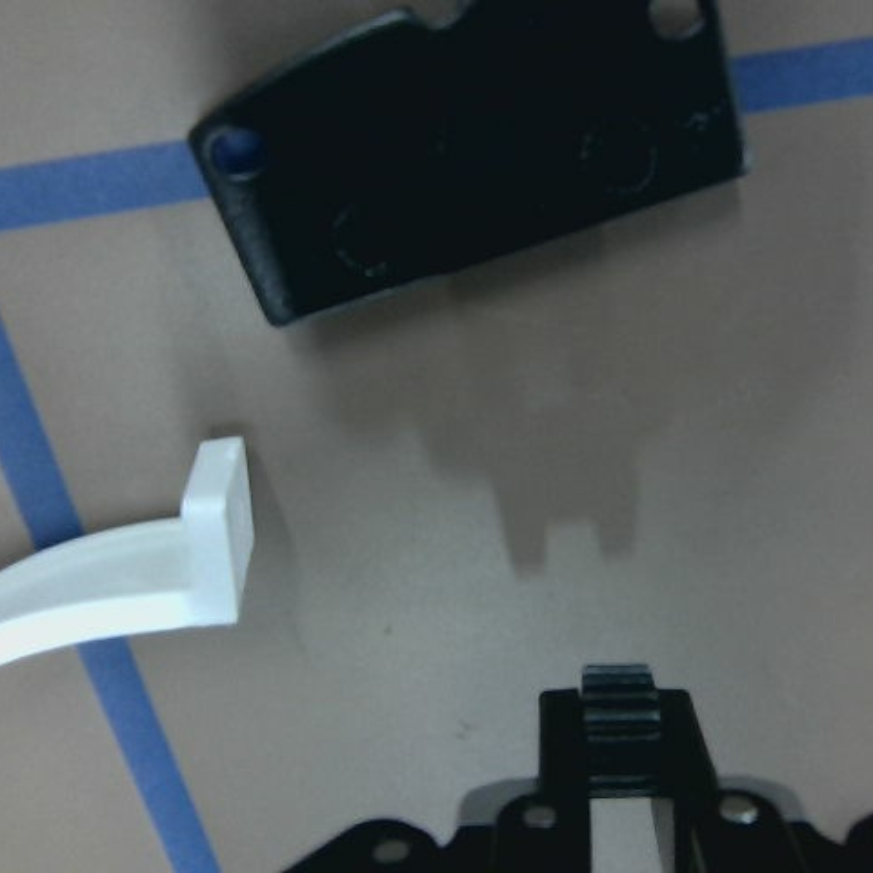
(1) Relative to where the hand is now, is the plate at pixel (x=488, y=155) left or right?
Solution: left
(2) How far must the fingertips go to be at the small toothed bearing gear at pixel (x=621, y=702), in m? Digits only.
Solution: 0.017
